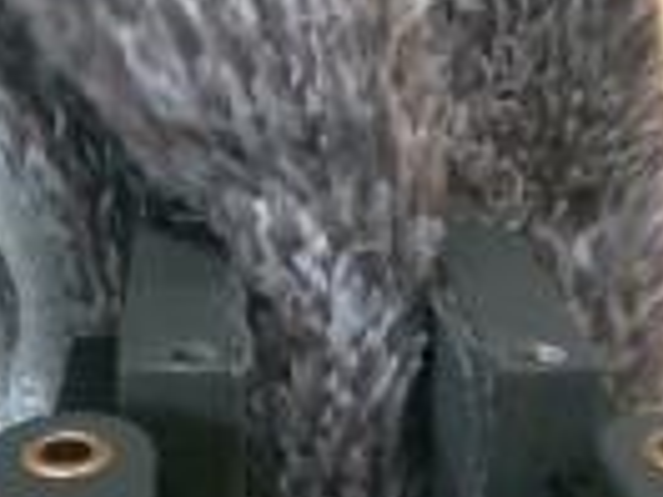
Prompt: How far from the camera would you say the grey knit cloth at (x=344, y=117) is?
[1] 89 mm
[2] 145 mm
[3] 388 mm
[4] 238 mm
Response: 1

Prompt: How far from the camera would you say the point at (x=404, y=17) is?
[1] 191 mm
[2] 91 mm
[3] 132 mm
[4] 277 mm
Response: 2

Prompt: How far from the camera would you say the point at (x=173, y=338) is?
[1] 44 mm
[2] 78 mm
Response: 2

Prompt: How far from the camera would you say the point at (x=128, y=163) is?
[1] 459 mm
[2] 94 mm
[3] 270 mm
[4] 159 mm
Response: 2

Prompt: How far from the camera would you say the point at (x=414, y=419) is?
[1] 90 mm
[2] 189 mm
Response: 1

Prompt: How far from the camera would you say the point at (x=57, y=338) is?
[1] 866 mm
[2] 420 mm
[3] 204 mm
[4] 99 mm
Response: 4

